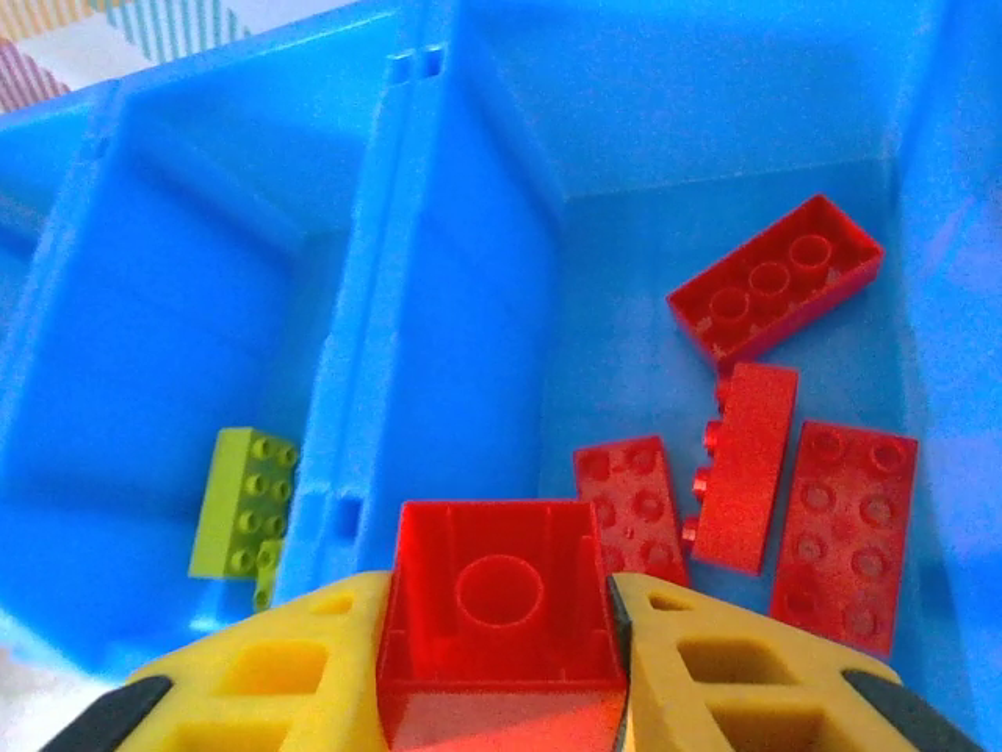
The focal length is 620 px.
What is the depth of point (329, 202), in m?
0.310
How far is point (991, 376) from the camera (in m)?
0.139
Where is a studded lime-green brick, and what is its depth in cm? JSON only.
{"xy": [248, 489], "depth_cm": 26.5}
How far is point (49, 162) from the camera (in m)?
0.302
